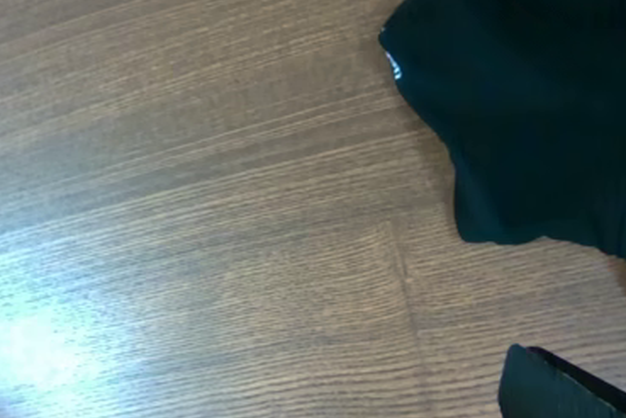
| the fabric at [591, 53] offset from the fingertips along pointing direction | 18.7 cm |
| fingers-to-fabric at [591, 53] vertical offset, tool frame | Up by 1.3 cm |
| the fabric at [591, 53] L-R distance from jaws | Right by 16.1 cm |
